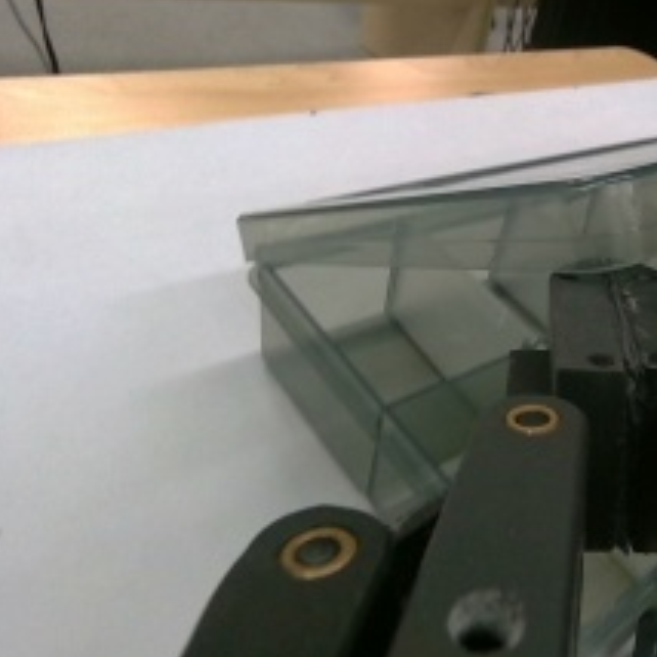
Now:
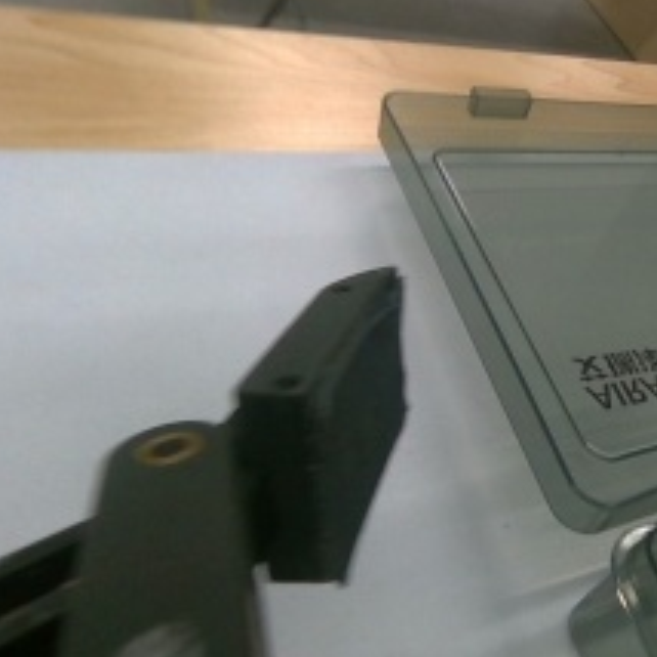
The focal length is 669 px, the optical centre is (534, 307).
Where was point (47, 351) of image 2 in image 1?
out of view
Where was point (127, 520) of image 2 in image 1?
on the gripper
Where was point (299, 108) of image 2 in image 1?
[38, 128]
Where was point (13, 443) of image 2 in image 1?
out of view
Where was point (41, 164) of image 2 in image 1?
out of view
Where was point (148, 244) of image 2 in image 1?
out of view
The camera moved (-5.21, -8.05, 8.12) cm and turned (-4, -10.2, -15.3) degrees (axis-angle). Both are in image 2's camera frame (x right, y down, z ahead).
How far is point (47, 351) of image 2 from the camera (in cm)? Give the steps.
Same point in image 1: out of view, so can't triangulate
Depth by eye ≈ 13.9 cm
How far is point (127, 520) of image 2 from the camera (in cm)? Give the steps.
Same point in image 1: it moves with the camera, so can't triangulate
Depth by eye ≈ 5.8 cm
